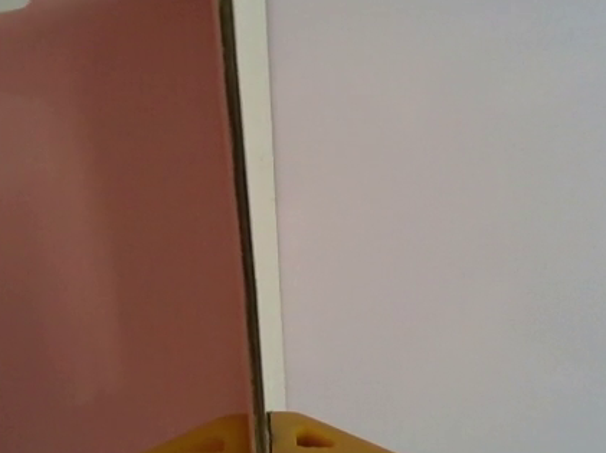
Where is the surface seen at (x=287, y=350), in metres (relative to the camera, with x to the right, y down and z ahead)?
(-0.012, 0.091, 0.411)

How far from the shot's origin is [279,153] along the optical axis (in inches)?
15.81

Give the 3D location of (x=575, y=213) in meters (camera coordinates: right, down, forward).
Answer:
(0.166, -0.008, 0.356)

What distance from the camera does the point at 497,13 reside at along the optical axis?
1.175ft

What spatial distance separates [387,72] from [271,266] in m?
0.153

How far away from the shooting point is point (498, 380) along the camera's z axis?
0.372 m

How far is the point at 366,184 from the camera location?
388mm

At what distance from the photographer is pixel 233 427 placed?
84 mm

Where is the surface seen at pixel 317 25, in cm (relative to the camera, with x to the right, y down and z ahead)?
(0.9, -13.8, 38.8)

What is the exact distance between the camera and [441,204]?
1.233 ft

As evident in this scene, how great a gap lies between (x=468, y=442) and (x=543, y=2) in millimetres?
282

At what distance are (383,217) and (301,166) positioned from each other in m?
0.068

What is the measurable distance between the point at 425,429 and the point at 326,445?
1.089 feet

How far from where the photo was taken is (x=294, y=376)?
1.345 ft

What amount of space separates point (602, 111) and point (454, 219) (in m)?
0.106

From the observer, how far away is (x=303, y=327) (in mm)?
406

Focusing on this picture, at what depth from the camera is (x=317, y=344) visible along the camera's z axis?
0.403 meters

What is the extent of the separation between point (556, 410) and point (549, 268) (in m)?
0.090
